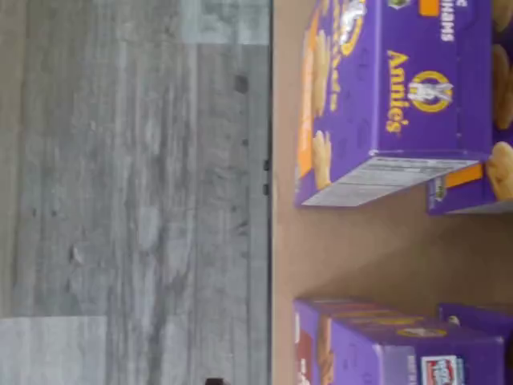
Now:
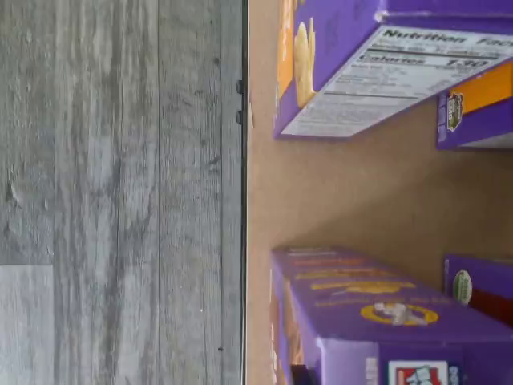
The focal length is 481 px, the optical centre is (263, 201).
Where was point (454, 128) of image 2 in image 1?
[441, 198]
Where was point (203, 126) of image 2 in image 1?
[234, 196]
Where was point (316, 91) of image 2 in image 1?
[331, 182]
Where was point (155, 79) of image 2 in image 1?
[194, 158]
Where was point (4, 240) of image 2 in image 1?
[65, 294]
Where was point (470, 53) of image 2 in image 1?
[434, 166]
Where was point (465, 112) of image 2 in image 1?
[448, 187]
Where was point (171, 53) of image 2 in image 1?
[208, 137]
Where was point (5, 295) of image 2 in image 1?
[65, 342]
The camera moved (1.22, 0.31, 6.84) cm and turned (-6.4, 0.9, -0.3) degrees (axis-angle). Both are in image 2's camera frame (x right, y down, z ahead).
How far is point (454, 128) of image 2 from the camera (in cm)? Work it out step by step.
Match in image 1: (441, 198)
Lens distortion: small
With the camera's turn undone = (441, 198) rotated by (6.4, -0.9, 0.3) degrees = (434, 145)
Parallax in x = 434 - 454 = -20 px
Pixels from centre = 434 - 263 = 171 px
Depth = (focal length * move right - pixels from centre * move ahead) / parallax = (481 * 1.22 - 171 * 6.84) / (-20) = (586.82 - 1169.64) / (-20) = -582.82 / (-20) = 29.1 cm
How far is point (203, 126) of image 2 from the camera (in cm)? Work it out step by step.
Match in image 1: (234, 196)
Lens distortion: small
With the camera's turn undone = (234, 196) rotated by (6.4, -0.9, 0.3) degrees = (226, 142)
Parallax in x = 226 - 203 = 23 px
Pixels from centre = 226 - 263 = -37 px
Depth = (focal length * move right - pixels from centre * move ahead) / parallax = (481 * 1.22 - (-37) * 6.84) / 23 = (586.82 - (-253.08)) / 23 = 839.9 / 23 = 36.5 cm
